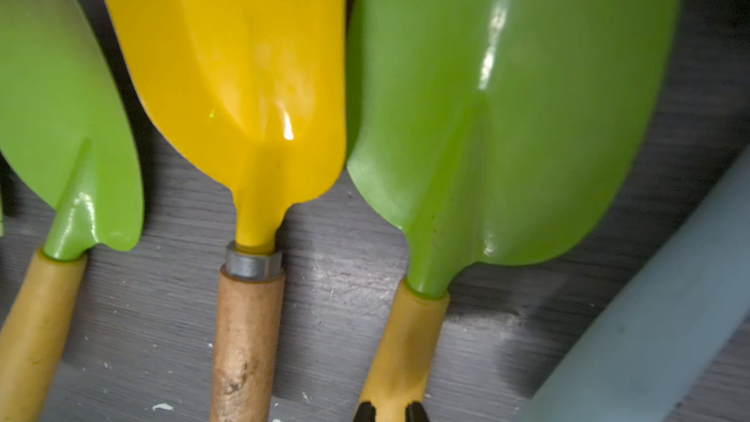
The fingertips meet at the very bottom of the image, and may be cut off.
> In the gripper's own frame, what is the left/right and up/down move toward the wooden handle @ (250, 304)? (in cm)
Left 4.8 cm, up 2.1 cm
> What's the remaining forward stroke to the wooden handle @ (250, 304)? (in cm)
About 2.2 cm
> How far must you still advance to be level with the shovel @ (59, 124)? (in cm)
About 6.1 cm
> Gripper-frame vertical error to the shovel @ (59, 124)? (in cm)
Up 6.7 cm
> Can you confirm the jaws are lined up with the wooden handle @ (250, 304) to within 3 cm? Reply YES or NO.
NO
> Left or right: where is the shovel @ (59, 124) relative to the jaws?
Left
